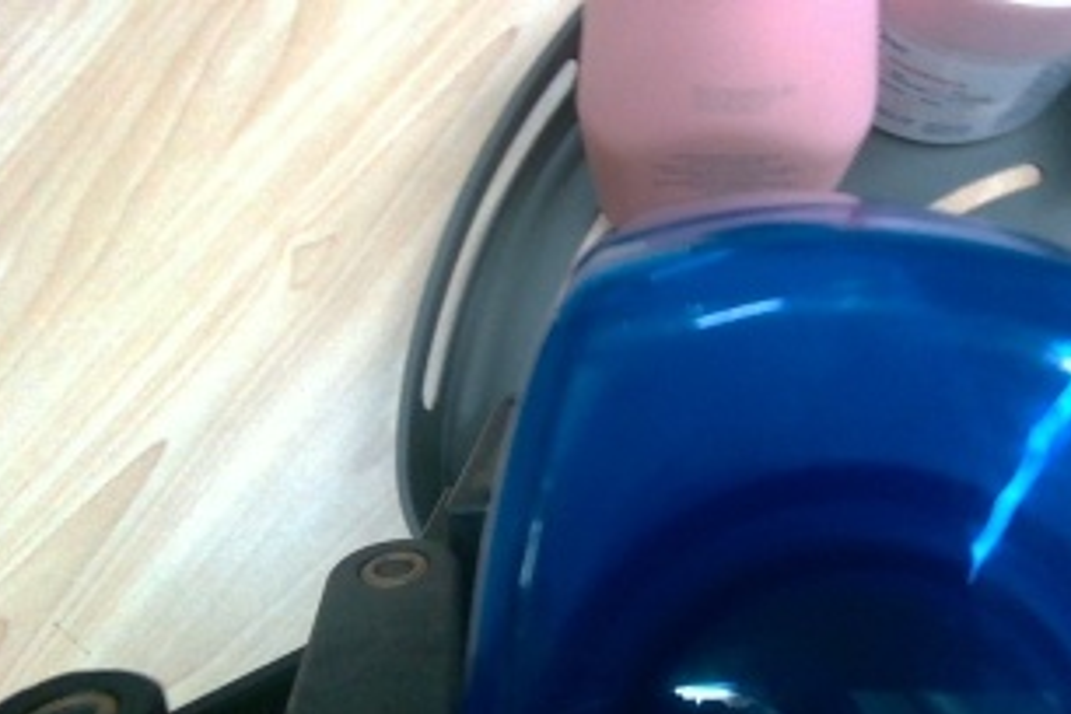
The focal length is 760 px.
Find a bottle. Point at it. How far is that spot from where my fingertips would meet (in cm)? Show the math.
Where the fingertips would meet: pixel (701, 471), depth: about 11.4 cm
Bottle: pixel (722, 82), depth: about 15.3 cm
Forward = object depth - fingertip depth = 15.3 - 11.4 = 3.9 cm
Right of the fingertips: about 0.8 cm
Down from the fingertips: about -7.6 cm
Distance = sqrt(forward^2 + right^2 + down^2) = sqrt(3.9^2 + 0.8^2 + (-7.6)^2) = 8.6 cm
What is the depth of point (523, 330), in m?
0.238
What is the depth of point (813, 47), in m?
0.151
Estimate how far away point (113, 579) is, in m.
0.234
